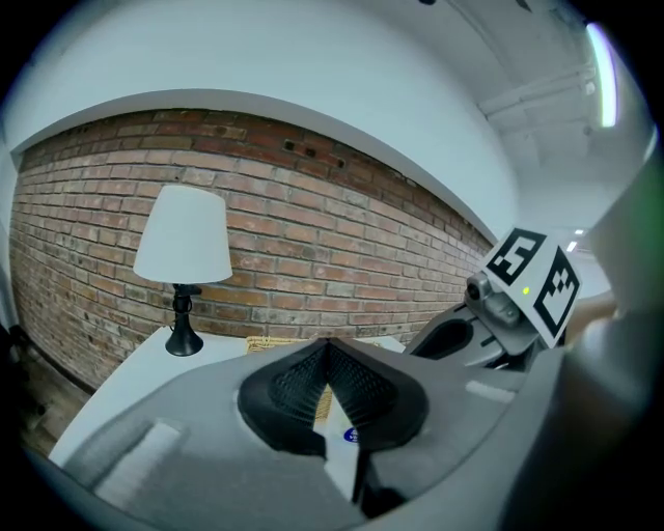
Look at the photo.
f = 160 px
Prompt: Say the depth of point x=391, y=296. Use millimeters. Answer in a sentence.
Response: The distance between the camera and point x=391, y=296 comes out to 683 mm.

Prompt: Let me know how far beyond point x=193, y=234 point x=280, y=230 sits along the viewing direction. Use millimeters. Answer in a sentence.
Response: The range offset of point x=280, y=230 beyond point x=193, y=234 is 262 mm.

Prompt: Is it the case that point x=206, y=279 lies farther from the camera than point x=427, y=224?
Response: No

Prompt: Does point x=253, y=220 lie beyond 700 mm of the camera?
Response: No

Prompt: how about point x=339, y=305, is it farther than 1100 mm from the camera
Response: No

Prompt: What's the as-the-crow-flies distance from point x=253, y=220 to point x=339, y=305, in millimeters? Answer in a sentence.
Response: Measured point to point, point x=253, y=220 and point x=339, y=305 are 426 mm apart.

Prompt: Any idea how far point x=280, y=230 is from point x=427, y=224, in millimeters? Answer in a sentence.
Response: The straight-line distance between point x=280, y=230 and point x=427, y=224 is 717 mm.

